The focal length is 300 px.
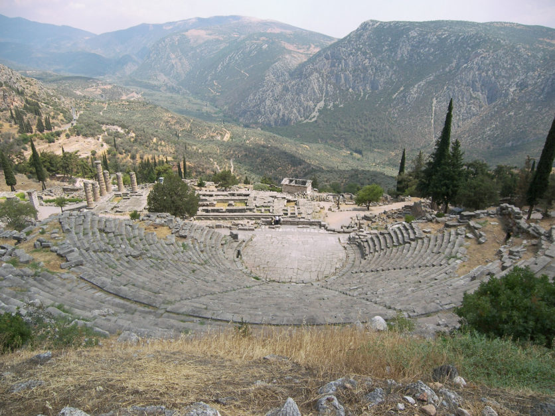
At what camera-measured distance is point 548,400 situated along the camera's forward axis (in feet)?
14.9

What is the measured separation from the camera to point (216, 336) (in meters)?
7.85

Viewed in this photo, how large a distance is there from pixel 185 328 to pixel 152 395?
15.9ft

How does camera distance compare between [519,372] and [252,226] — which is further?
[252,226]

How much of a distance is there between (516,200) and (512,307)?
81.5 feet

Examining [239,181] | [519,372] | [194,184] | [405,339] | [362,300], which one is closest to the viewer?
[519,372]

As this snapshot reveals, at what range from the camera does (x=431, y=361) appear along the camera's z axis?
5.64 meters

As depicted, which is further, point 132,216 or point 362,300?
point 132,216

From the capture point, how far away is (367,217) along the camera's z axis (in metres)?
28.7

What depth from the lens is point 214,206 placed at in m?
31.1

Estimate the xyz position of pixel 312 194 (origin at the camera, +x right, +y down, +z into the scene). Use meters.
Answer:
(4.75, -1.90, 41.53)

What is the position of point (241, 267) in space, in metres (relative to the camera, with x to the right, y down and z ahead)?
(-2.26, 3.73, 19.06)

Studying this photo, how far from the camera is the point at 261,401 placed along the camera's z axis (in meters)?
4.43

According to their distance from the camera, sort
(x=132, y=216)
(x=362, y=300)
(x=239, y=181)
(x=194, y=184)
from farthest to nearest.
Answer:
1. (x=239, y=181)
2. (x=194, y=184)
3. (x=132, y=216)
4. (x=362, y=300)

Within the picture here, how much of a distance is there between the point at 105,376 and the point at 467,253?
16.6 meters

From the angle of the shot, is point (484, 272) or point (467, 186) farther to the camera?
point (467, 186)

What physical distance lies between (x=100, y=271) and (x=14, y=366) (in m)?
7.51

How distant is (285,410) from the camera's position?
399cm

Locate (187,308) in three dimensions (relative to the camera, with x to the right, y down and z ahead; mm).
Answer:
(-3129, 3510, 10609)

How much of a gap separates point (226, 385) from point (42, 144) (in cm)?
7163

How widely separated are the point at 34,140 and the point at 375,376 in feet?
241

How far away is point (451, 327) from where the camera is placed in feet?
29.3

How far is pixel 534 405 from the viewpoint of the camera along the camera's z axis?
4426mm
